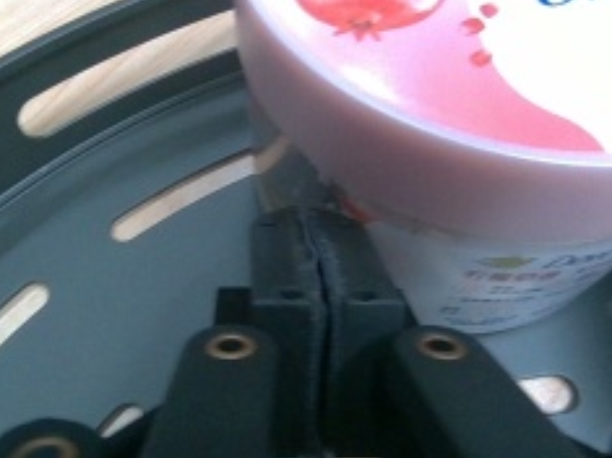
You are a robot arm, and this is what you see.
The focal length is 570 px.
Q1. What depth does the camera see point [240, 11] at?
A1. The depth is 0.091 m.

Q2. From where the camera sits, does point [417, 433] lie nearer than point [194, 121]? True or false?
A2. True

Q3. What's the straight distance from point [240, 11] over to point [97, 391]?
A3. They're about 0.088 m apart.

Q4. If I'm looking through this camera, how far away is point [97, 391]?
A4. I'd say 0.125 m.

